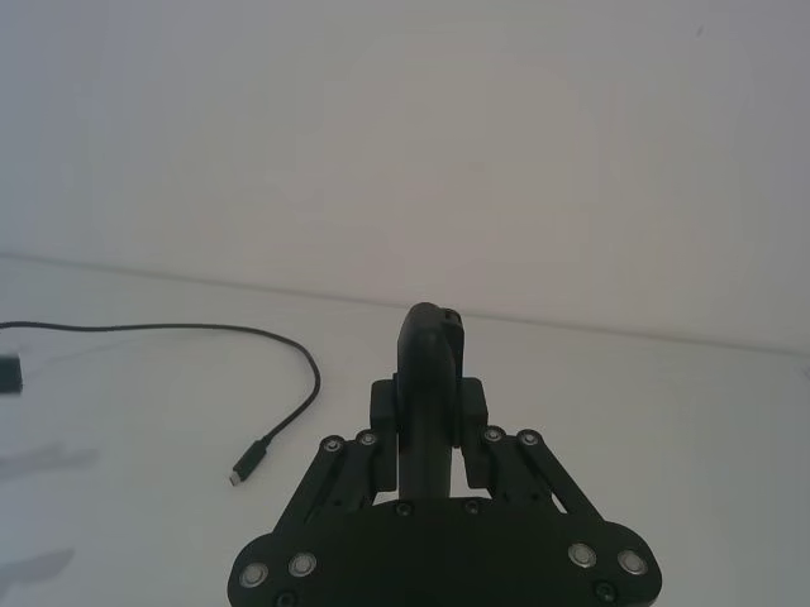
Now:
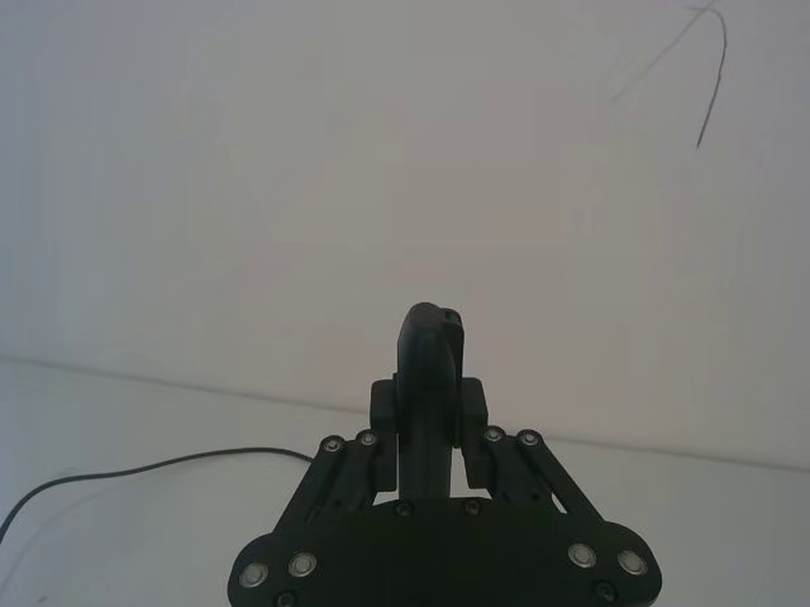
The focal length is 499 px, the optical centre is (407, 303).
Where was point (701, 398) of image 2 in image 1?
[688, 281]
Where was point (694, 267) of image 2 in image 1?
[696, 138]
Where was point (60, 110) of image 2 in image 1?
out of view
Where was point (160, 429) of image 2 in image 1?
[124, 309]
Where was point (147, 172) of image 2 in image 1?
[94, 18]
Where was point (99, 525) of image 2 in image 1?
[63, 391]
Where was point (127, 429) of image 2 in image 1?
[88, 308]
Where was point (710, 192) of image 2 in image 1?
[724, 52]
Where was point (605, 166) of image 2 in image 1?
[615, 19]
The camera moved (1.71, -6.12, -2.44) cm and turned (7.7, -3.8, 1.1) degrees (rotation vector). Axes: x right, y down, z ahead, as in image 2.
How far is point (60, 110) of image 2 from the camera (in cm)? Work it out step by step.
Same point in image 1: out of view, so can't triangulate
Depth ≈ 59.8 cm
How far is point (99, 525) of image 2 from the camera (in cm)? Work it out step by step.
Same point in image 1: (63, 391)
Lens distortion: small
With the camera's turn undone = (63, 391) rotated by (-7.7, 3.8, -1.1) degrees = (102, 463)
Disparity in y = 463 - 525 = -62 px
Pixels from centre = 463 - 303 = 160 px
Depth = (focal length × move down - pixels from centre × move ahead) / disparity = (499 × (-6.12) - 160 × (-2.44)) / (-62) = (-3053.88 - (-390.4)) / (-62) = -2663.48 / (-62) = 43.0 cm
